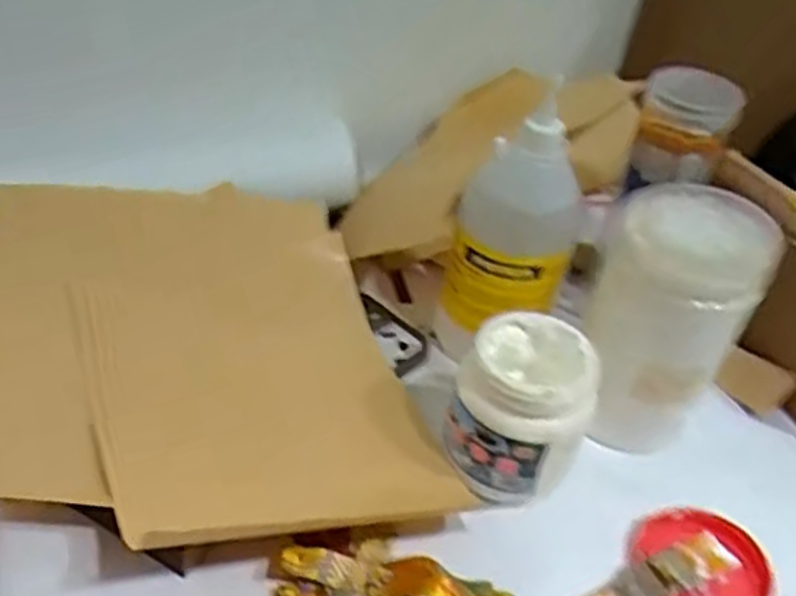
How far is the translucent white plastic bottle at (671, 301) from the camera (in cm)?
51.2
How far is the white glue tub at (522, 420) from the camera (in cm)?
48.2
